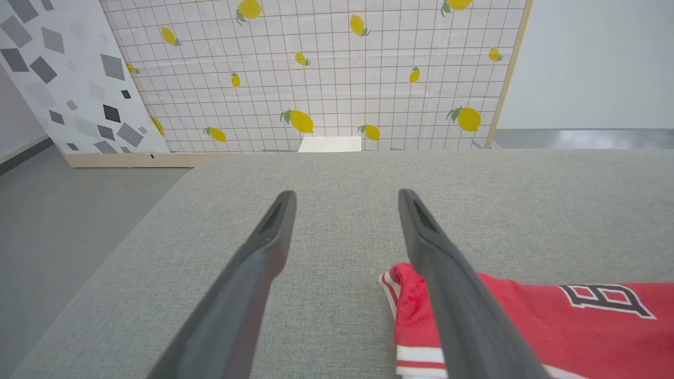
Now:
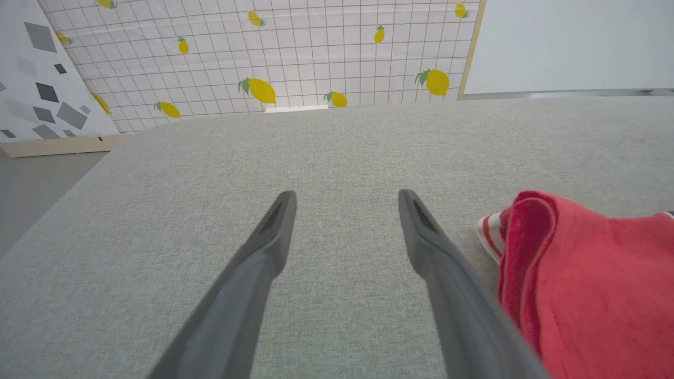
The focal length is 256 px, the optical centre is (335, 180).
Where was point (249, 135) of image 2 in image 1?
[302, 177]
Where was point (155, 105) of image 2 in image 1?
[204, 130]
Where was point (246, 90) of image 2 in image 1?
[287, 121]
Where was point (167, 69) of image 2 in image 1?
[218, 99]
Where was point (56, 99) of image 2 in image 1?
[118, 119]
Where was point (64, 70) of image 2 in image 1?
[129, 96]
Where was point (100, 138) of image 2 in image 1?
[152, 155]
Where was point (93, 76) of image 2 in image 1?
[154, 102]
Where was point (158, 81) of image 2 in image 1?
[210, 109]
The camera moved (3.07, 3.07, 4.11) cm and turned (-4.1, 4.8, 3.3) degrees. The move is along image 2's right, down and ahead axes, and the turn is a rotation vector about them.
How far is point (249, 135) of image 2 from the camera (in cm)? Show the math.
In image 1: (302, 177)
Lens distortion: small
Corrected for the turn = (302, 177) rotated by (4.1, -4.8, -3.3) degrees = (279, 161)
Parallax in x = 279 - 249 = 30 px
Pixels from centre = 279 - 335 = -56 px
Depth = (focal length * move right - pixels from centre * move ahead) / parallax = (256 * 3.07 - (-56) * 4.11) / 30 = (785.92 - (-230.16)) / 30 = 1016.08 / 30 = 33.9 cm
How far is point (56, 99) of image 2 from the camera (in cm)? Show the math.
In image 1: (118, 119)
Lens distortion: too large to triangulate
Depth by eye ~ 82.6 cm
